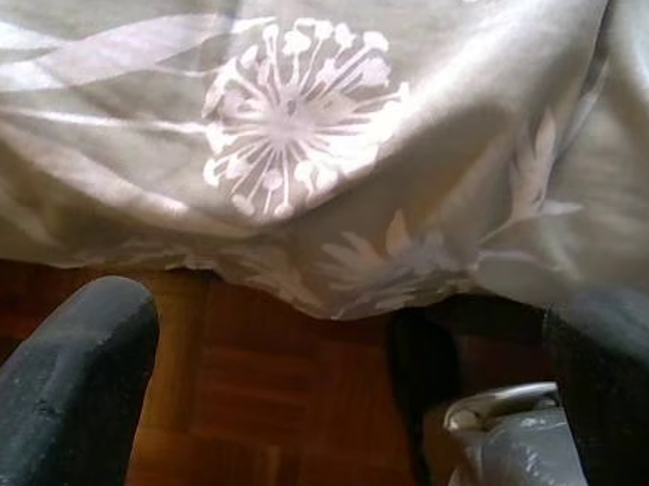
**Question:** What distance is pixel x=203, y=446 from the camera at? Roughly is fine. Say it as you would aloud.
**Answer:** six hundred seventy-six millimetres

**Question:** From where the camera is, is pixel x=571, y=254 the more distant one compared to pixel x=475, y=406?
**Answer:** no

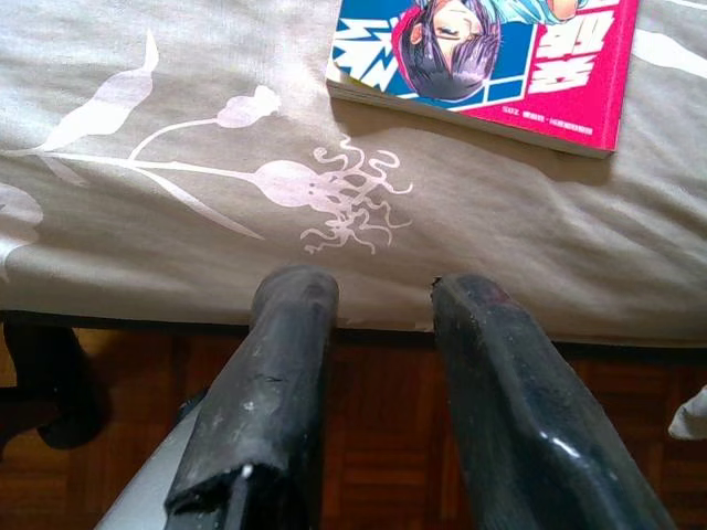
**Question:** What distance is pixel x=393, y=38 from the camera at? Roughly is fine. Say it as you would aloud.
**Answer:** two hundred eleven millimetres

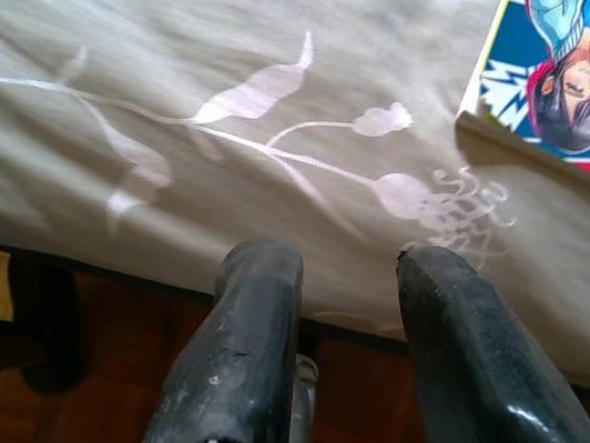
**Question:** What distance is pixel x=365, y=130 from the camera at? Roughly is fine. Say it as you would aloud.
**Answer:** two hundred twenty-eight millimetres

